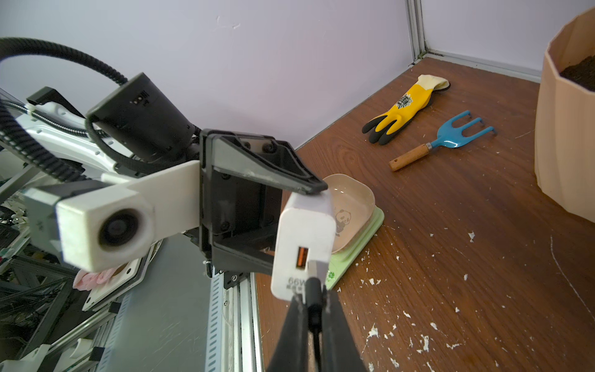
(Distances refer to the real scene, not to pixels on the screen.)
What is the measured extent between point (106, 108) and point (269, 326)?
390 mm

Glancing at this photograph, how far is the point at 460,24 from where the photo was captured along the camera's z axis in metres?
0.536

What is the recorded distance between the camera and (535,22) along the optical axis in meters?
0.395

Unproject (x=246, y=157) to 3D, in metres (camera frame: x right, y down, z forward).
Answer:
(-0.039, -0.018, 0.132)

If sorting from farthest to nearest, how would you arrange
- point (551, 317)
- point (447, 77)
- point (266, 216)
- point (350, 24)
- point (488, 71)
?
point (350, 24) > point (447, 77) > point (488, 71) > point (551, 317) > point (266, 216)

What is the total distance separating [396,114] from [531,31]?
0.272 metres

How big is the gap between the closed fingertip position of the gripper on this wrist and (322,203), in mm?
47

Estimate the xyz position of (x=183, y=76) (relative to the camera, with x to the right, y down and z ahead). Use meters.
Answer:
(-0.323, -0.271, 0.543)

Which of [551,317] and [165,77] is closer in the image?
[551,317]

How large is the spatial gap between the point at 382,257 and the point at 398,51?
2.119 ft

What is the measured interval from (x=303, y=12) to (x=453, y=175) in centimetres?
52.6

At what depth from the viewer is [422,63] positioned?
25.20 inches

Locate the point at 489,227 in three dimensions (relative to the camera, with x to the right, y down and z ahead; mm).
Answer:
(275, 56, 315)

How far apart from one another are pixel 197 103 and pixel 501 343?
74.6 centimetres

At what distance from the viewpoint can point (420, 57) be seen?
697 millimetres

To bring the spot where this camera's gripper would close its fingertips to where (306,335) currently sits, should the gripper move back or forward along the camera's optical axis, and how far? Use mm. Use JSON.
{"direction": "back", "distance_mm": 26}

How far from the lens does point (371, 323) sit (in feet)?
1.040

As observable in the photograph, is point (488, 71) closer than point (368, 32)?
Yes

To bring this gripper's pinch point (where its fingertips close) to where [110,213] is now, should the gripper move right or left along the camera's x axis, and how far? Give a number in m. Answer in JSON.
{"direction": "left", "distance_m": 0.096}

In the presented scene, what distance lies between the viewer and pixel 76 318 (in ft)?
2.306

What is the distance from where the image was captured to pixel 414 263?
335 millimetres

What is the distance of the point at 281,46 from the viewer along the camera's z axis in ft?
1.887

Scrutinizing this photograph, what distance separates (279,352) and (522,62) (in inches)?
26.86

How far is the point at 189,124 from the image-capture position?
20.7 centimetres

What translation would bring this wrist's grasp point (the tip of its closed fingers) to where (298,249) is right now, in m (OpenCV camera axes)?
(-0.005, -0.021, 0.011)

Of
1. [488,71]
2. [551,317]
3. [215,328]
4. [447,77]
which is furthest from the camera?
[447,77]
